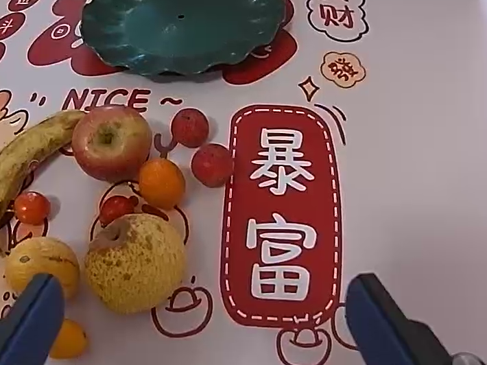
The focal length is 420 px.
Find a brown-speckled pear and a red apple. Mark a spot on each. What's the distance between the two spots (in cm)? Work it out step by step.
Brown-speckled pear: pixel (136, 263), depth: about 25.0 cm
Red apple: pixel (110, 141), depth: about 31.8 cm
Difference across the image: about 8.4 cm
Depth difference = 31.8 - 25.0 = 6.8 cm
Straight-line distance = sqrt(difference across the image^2 + depth difference^2) = sqrt(8.4^2 + 6.8^2) = 10.8 cm
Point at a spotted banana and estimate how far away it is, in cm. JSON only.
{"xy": [22, 166], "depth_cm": 33.7}
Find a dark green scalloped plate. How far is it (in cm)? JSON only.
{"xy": [179, 20], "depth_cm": 46.1}
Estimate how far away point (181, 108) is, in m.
0.393
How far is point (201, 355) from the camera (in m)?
0.266
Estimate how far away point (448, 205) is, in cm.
31.6
